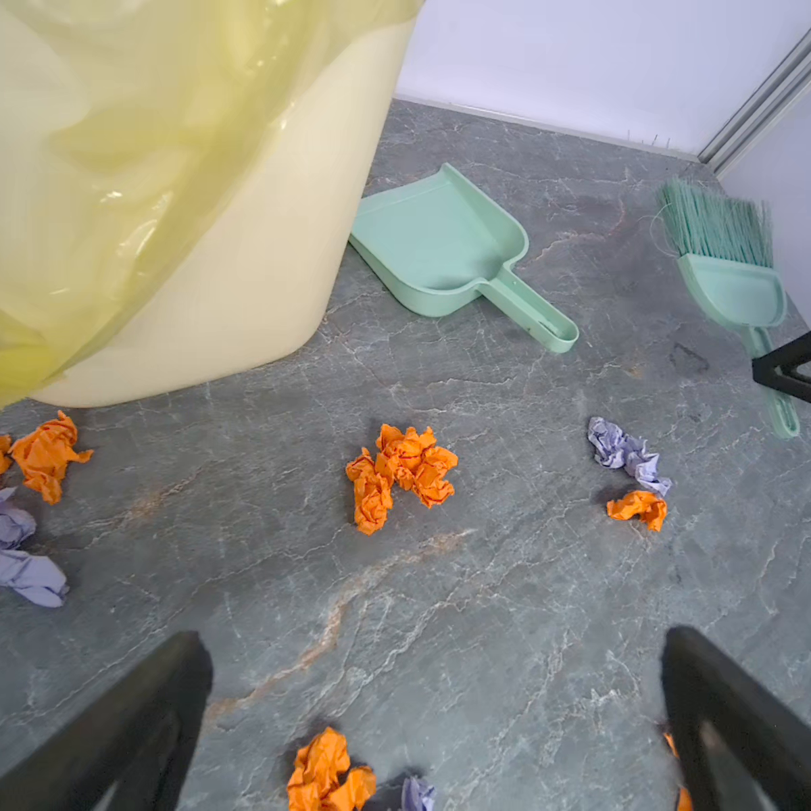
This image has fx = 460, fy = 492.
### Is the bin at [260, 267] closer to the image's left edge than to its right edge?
yes

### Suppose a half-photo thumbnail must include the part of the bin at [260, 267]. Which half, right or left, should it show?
left

